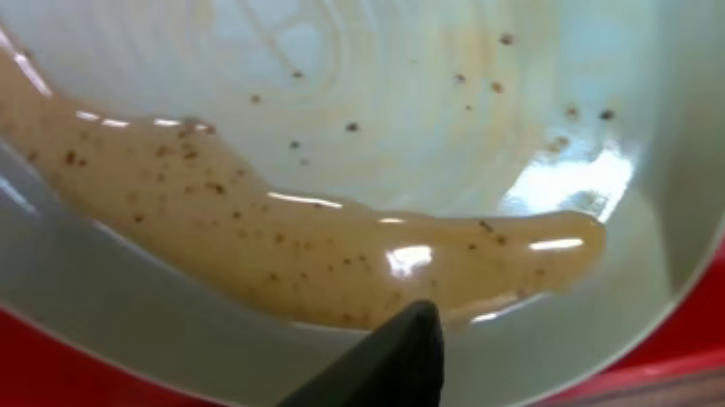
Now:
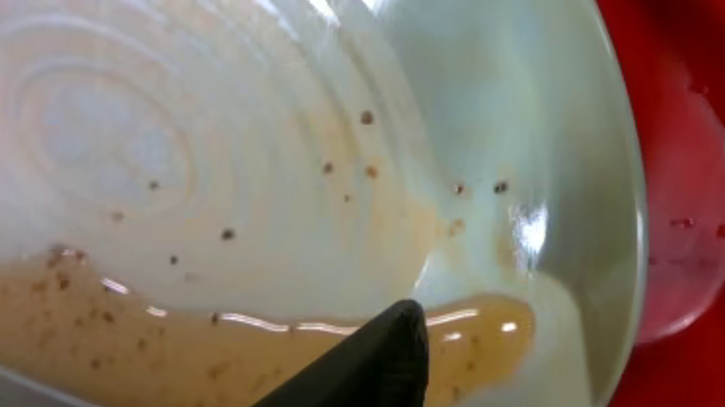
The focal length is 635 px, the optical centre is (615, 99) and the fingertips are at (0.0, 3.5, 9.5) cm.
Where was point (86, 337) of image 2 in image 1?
[191, 203]
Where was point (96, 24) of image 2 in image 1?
out of view
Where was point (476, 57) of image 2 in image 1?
[615, 0]
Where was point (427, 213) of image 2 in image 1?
[536, 130]
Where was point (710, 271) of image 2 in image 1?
out of view
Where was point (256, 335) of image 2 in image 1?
[349, 222]
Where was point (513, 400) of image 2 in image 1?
[576, 305]
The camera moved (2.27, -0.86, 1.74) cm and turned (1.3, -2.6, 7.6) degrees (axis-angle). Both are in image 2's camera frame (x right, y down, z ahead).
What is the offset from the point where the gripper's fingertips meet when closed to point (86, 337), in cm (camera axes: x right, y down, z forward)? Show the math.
In image 1: (191, 203)
Lens distortion: small
With the camera's turn undone = (191, 203) rotated by (-1.3, 2.6, -7.6) degrees = (247, 267)
Parallax in x = 247 - 86 = 161 px
Pixels from centre = 247 - 615 = -368 px
Depth = (focal length * move right - pixels from centre * move ahead) / parallax = (635 * 2.27 - (-368) * 1.74) / 161 = (1441.45 - (-640.32)) / 161 = 2081.77 / 161 = 12.9 cm
Right of the camera ≈ -10.9 cm
Down from the camera ≈ 4.9 cm
Offset = (right, down, depth) - fingertips = (-10.9, 4.9, 12.9) - (0.0, 3.5, 9.5) = (-10.9, 1.4, 3.4) cm
Between the fingers? no
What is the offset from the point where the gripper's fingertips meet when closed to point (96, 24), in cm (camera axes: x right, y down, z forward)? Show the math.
In image 1: out of view, so can't triangulate
Depth by eye ≈ 9.8 cm
Right of the camera ≈ -8.2 cm
Down from the camera ≈ -1.2 cm
Offset = (right, down, depth) - fingertips = (-8.2, -1.2, 9.8) - (0.0, 3.5, 9.5) = (-8.2, -4.7, 0.3) cm
Between the fingers? no
